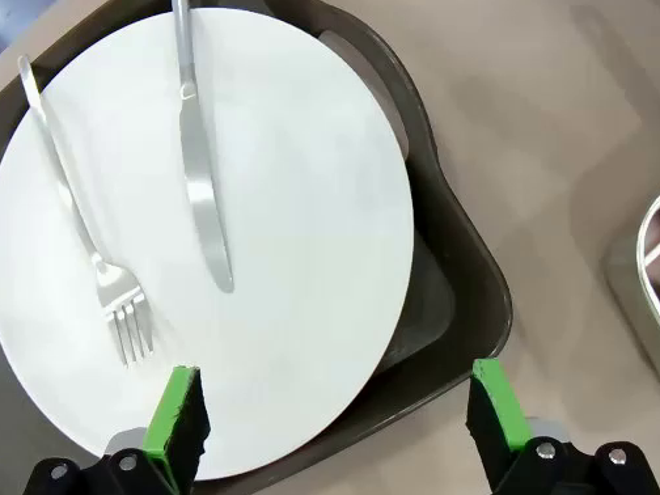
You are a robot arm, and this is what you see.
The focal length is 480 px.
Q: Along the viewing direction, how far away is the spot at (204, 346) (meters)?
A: 0.233
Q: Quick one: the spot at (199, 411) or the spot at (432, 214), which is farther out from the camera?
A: spot at (432, 214)
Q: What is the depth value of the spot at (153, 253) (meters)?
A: 0.242
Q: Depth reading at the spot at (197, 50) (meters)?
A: 0.242
